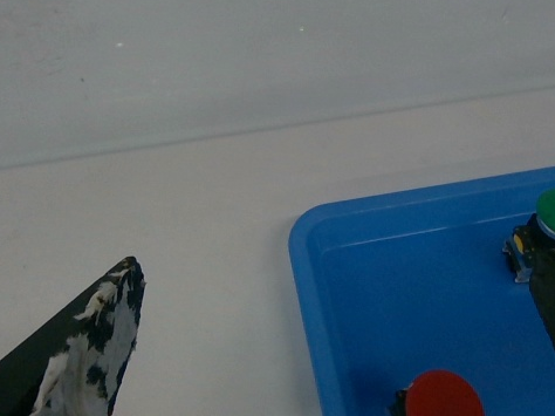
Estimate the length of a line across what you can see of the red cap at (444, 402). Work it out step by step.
True span ≈ 3.7 cm
Endpoints: (405, 402), (480, 402)
Apparent span = 480 − 405 = 75 px
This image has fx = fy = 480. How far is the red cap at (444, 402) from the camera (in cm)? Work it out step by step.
Depth = focal length × true span / apparent span = 480 × 3.7 / 75 = 23.7 cm
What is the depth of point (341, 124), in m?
0.48
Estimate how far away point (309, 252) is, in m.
0.34
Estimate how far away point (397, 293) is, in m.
0.35
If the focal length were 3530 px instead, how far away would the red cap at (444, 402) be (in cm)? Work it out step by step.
Depth = focal length × true span / apparent span = 3530 × 3.7 / 75 = 174.1 cm
